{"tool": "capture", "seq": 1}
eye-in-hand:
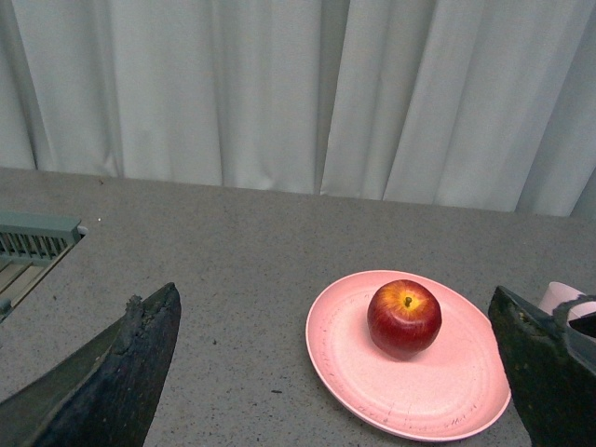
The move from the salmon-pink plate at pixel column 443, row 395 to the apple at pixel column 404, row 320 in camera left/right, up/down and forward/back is 0.041 m left, 0.078 m up and 0.002 m forward.
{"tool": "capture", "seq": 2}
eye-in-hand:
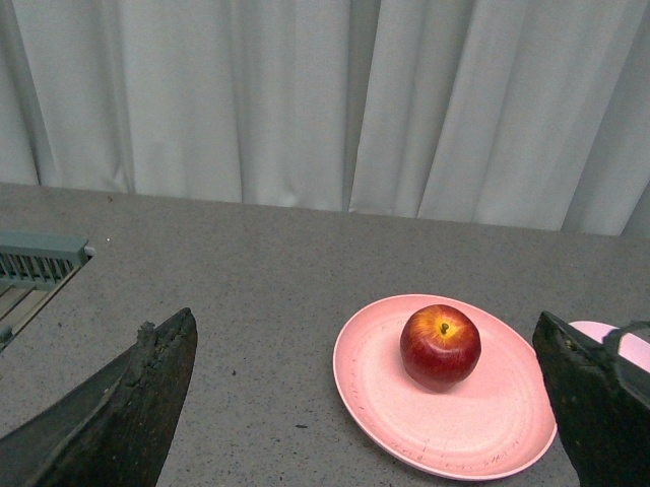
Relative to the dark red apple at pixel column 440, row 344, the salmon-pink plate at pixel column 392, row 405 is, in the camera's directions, 0.044 m left, 0.064 m down and 0.013 m forward.
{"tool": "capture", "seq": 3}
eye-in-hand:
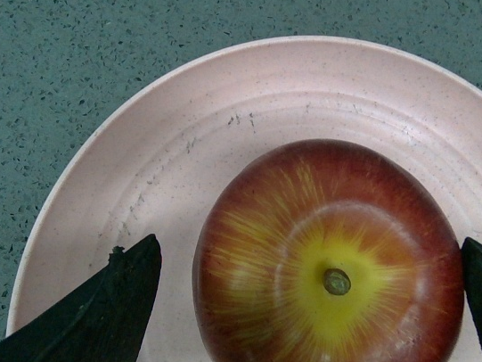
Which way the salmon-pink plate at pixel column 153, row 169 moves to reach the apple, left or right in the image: right.
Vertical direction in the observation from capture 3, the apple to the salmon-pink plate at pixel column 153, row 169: up.
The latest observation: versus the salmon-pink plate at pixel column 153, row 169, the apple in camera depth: closer
